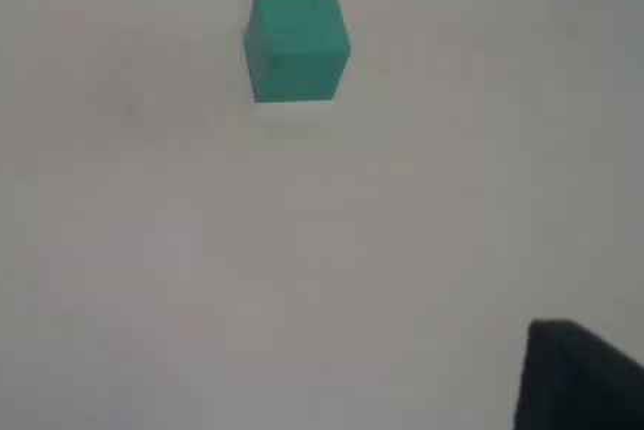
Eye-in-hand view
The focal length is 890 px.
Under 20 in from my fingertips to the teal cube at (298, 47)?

yes

